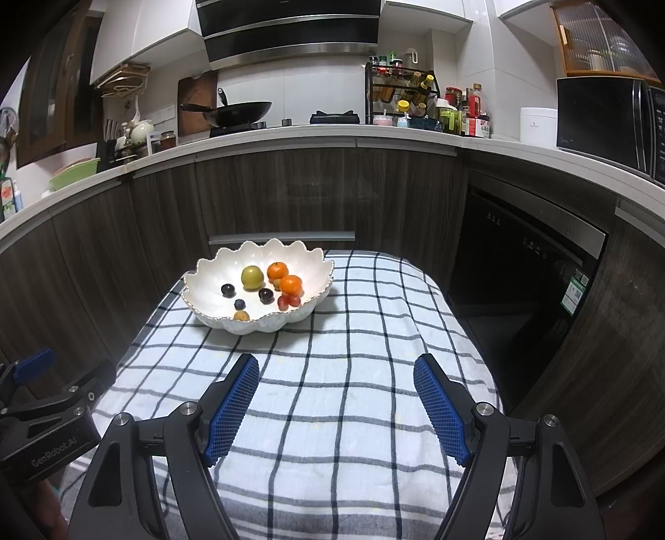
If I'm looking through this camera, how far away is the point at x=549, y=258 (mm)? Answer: Looks like 407 mm.
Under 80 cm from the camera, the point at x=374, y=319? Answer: yes
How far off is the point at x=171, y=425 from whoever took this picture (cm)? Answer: The camera is 6.0 cm from the point at x=171, y=425.
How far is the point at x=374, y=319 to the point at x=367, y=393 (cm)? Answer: It comes to 15.4 cm.
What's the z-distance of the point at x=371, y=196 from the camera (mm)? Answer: Estimated at 850 mm.
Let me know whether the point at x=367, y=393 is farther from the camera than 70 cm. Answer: no
